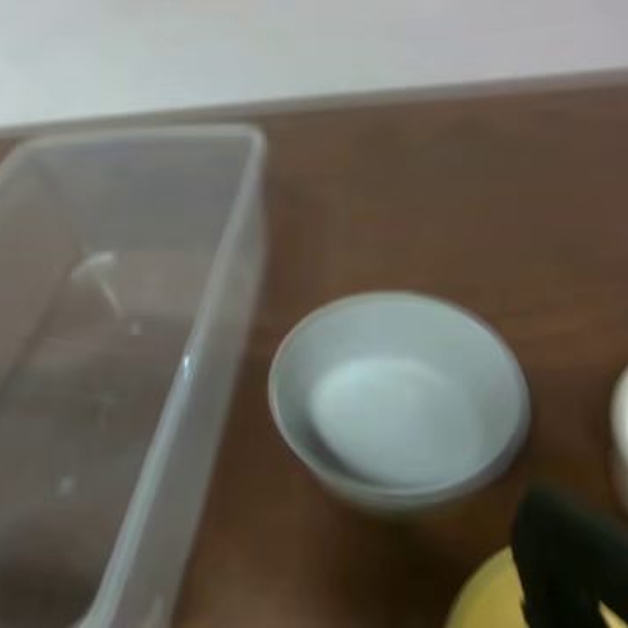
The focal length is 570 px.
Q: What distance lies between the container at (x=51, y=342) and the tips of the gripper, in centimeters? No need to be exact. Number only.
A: 34
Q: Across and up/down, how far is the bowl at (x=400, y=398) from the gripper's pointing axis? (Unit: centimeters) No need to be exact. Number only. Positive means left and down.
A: (-9, 11)
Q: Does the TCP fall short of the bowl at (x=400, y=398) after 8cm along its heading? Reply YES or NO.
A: YES.
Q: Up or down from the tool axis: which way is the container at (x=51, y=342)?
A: down
